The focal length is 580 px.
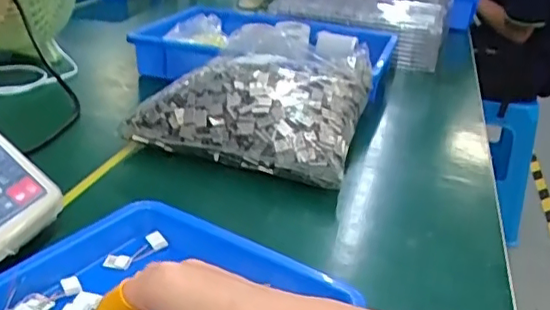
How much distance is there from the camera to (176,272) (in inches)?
11.83

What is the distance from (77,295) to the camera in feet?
1.317

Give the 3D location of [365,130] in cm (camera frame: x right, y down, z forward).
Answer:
(11.2, -3.0, 71.2)

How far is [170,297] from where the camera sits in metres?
0.296

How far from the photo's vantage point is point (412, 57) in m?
0.934

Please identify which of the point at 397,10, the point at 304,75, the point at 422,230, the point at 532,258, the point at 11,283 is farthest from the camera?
the point at 532,258

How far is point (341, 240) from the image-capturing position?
0.537m

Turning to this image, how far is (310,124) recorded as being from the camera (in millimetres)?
563

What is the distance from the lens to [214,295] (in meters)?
0.289

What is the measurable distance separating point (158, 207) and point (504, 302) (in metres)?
0.296

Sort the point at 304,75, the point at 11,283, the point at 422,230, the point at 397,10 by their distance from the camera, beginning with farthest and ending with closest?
the point at 397,10 → the point at 304,75 → the point at 422,230 → the point at 11,283

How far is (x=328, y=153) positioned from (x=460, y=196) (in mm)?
159

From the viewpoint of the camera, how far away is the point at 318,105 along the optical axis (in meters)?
0.580

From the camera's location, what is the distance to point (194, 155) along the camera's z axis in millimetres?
588

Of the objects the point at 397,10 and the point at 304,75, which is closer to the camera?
the point at 304,75

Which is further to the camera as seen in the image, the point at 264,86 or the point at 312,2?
the point at 312,2

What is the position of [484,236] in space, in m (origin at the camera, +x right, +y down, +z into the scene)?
(0.189, 0.074, 0.521)

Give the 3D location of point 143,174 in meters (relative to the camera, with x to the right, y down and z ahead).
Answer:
(-0.138, 0.020, 0.604)

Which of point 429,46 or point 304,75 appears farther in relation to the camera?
point 429,46

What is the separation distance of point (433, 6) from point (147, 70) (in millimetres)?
451

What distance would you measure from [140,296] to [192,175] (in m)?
0.296

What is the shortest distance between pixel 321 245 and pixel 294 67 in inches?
7.66

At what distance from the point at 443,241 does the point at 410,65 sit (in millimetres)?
472
